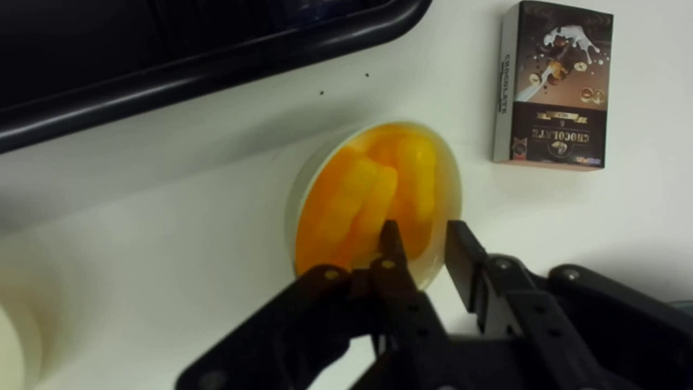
- the point at (483, 69) / the black tray located at (217, 70) distance: 13cm
- nearer item, the point at (336, 370) vs the black tray located at (217, 70): the black tray located at (217, 70)
- estimated depth of the point at (477, 233): 21cm
